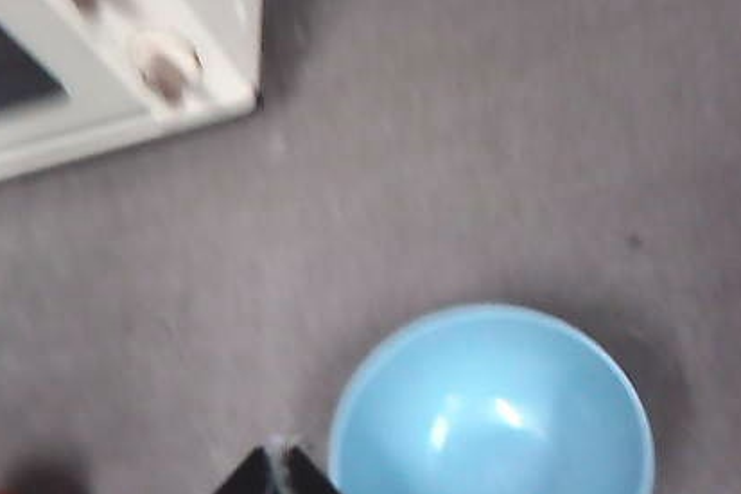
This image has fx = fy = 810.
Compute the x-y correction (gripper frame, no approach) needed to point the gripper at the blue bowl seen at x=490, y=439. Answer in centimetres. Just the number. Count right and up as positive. 9.2, -10.8
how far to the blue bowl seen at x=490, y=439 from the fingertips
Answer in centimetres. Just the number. 23.9
